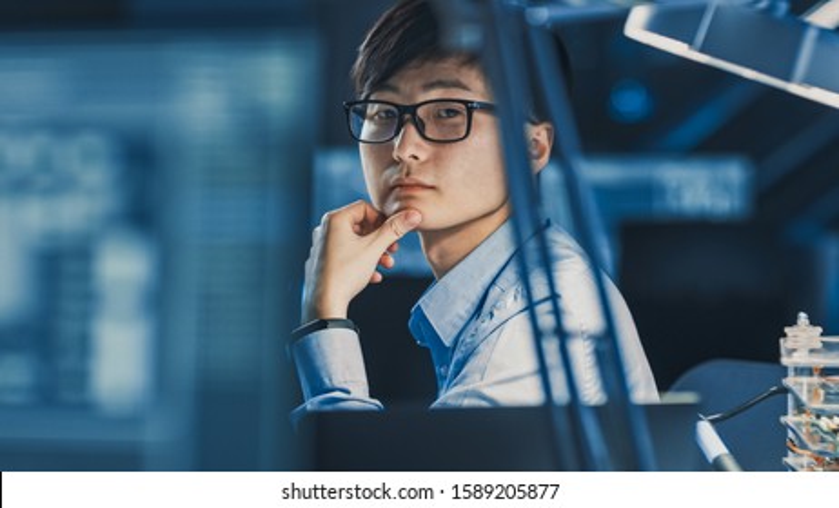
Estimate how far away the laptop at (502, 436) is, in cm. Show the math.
Opposite edges: (309, 436), (693, 436)
Real span ≈ 32.6 cm
Span in pixels = 693 - 309 = 384 px
Focal length ≈ 3410 px
Distance from the camera = focal length · real span / span in pixels = 3410 · 32.6 / 384 = 289.5 cm
